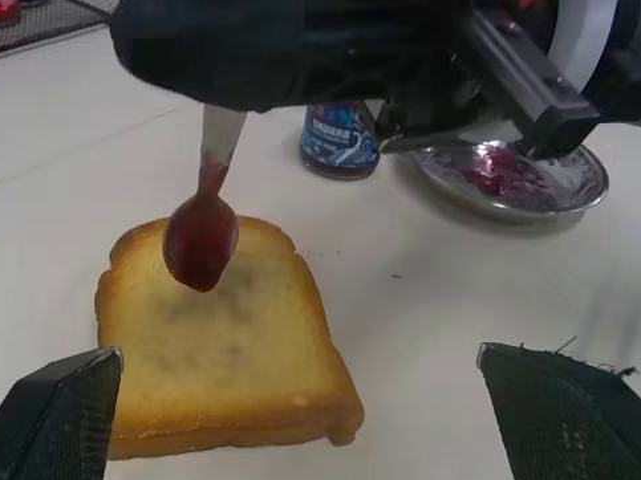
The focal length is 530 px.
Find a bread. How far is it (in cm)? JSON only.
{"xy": [235, 366], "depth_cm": 21.5}
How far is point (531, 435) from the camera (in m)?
0.086
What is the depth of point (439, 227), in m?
0.328
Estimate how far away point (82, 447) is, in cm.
8.1
